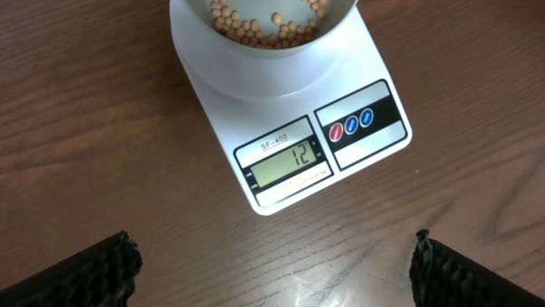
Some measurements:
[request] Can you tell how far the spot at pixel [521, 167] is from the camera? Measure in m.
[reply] 0.269
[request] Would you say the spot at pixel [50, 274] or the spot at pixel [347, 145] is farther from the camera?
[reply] spot at pixel [347, 145]
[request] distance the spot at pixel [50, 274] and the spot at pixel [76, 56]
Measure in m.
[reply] 0.247
